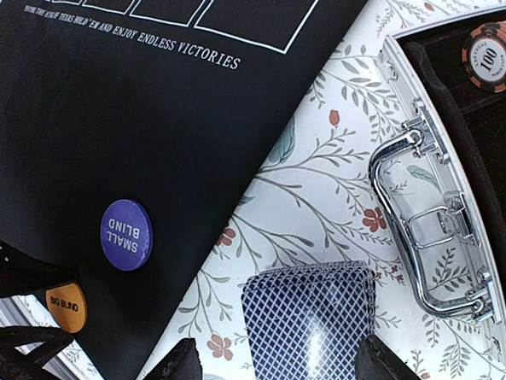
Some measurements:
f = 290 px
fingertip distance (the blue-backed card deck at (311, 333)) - 4.3 cm.
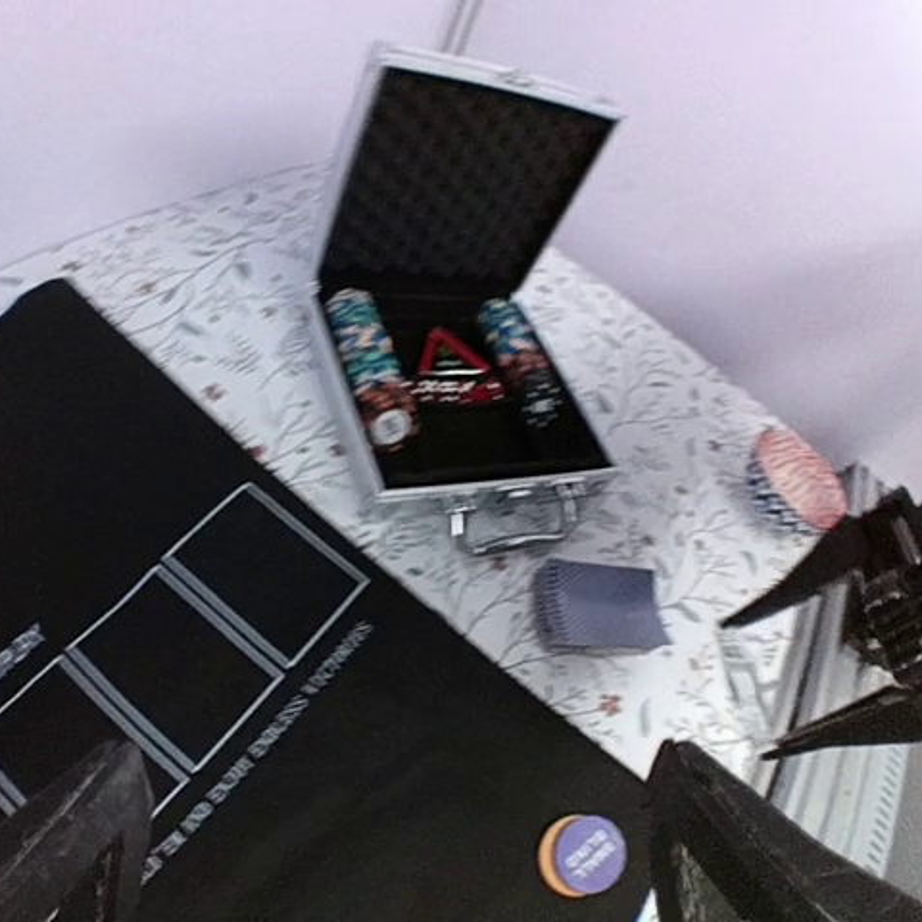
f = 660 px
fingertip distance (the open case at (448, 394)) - 42.3 cm.
